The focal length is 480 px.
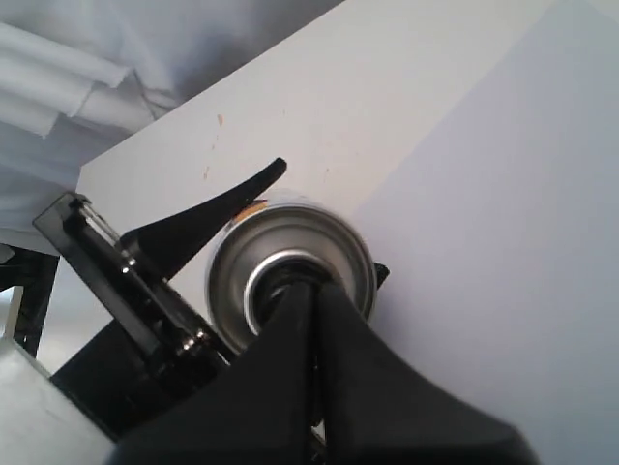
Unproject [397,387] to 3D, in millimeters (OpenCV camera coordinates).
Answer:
(13, 25, 70)

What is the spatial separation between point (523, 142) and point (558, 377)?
108 millimetres

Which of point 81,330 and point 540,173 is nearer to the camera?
point 540,173

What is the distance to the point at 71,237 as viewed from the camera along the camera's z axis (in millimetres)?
187

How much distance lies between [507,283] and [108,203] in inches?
22.90

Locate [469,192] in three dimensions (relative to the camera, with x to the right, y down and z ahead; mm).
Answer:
(84, -11, 251)

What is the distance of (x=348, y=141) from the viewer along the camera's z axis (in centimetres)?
33.0

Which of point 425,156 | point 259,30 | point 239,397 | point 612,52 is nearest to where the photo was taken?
point 239,397

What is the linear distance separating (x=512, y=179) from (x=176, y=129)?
1.361 feet

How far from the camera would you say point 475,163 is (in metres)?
0.252

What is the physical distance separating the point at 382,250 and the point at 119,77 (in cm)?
53.9

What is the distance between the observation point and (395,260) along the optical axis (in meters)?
0.276

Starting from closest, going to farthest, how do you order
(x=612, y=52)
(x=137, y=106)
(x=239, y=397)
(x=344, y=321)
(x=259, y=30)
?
(x=239, y=397), (x=344, y=321), (x=612, y=52), (x=259, y=30), (x=137, y=106)

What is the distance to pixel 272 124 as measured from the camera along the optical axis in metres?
0.406

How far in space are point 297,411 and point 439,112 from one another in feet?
0.798

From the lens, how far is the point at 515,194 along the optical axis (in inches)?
9.13

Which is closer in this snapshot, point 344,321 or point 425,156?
point 344,321

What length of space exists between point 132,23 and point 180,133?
0.160 m

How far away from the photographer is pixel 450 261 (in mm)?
250

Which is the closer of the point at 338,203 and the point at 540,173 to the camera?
the point at 540,173

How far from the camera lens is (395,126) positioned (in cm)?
30.1

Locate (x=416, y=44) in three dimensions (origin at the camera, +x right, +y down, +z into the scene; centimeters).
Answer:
(6.8, -10.7, 30.4)

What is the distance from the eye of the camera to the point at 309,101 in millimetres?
375
